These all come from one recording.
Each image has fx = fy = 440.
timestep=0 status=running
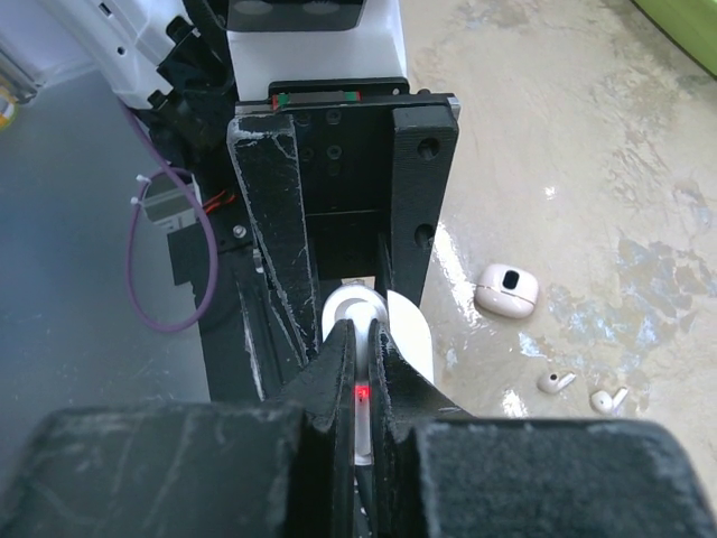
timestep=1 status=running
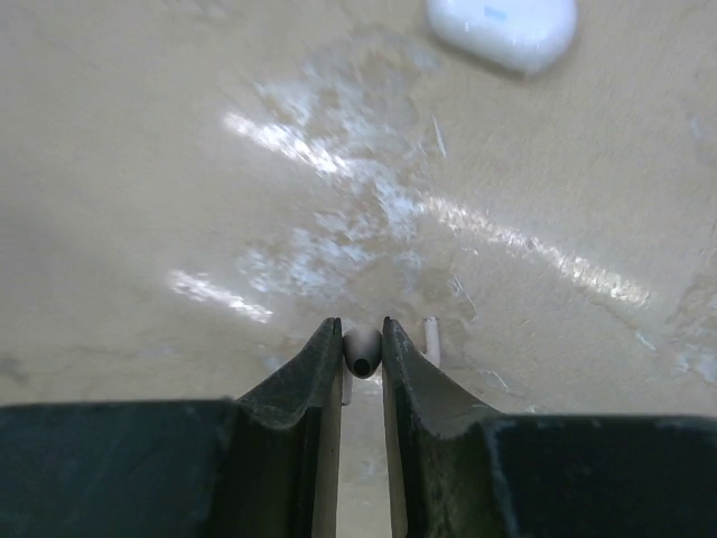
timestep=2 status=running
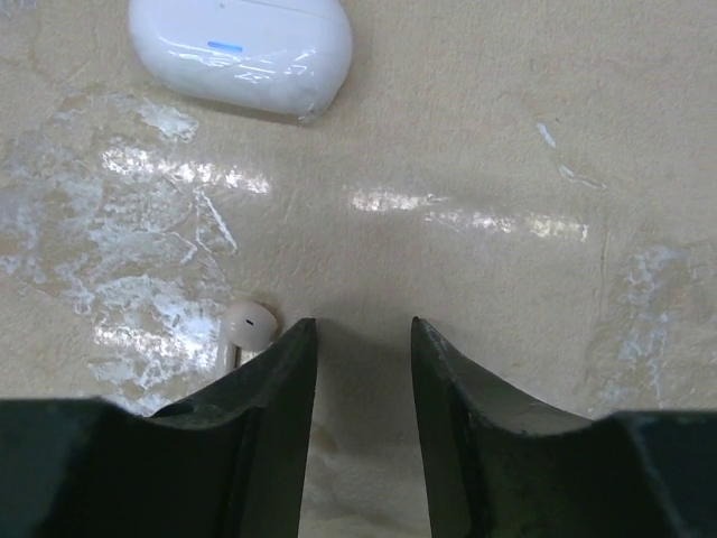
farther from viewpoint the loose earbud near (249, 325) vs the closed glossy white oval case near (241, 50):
the loose earbud
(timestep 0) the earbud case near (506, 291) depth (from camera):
38.6 cm
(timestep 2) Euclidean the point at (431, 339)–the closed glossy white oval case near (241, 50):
9.7 cm
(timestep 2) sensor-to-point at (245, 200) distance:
15.1 cm
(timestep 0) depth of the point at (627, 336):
38.0 cm
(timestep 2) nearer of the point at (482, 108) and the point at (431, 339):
the point at (431, 339)
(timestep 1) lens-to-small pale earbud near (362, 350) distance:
13.1 cm
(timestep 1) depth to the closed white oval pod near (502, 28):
18.5 cm
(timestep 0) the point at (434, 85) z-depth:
51.7 cm
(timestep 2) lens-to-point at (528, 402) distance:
7.7 cm
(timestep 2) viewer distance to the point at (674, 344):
15.1 cm
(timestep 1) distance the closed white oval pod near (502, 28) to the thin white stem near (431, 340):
14.1 cm
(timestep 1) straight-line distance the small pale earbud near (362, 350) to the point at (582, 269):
12.9 cm
